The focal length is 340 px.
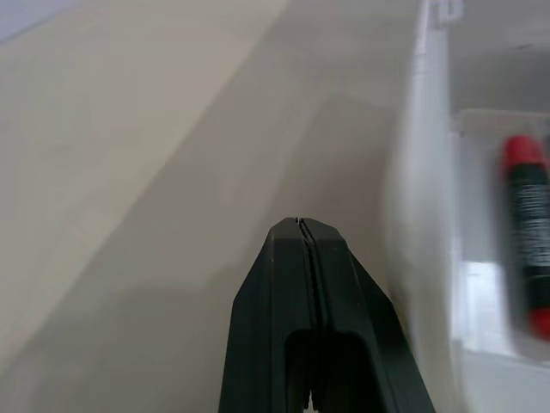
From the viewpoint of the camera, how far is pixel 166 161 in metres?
0.246

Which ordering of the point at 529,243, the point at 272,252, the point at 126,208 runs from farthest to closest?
1. the point at 126,208
2. the point at 529,243
3. the point at 272,252

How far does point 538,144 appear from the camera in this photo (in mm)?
176

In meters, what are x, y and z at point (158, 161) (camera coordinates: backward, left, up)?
(-0.247, 0.085, 0.034)

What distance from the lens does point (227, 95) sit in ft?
0.962

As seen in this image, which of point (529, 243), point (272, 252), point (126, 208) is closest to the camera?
point (272, 252)

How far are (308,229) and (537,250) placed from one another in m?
0.116

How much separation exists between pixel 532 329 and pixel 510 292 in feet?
0.053

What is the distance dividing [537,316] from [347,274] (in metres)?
0.107

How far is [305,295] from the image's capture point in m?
0.061

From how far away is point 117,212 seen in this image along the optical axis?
0.216m

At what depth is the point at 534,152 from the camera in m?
0.167

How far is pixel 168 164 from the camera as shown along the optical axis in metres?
0.243

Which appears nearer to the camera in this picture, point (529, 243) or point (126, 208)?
point (529, 243)

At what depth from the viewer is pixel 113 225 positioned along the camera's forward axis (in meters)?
0.208

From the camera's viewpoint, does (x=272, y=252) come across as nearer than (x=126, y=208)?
Yes

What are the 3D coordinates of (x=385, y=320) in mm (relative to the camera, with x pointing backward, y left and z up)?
(-62, -20, -21)

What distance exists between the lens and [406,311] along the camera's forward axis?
6.9cm

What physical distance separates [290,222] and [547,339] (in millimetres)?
114

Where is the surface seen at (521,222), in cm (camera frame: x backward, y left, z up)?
(-15.0, -11.0, -0.6)

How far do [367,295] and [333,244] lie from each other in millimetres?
13
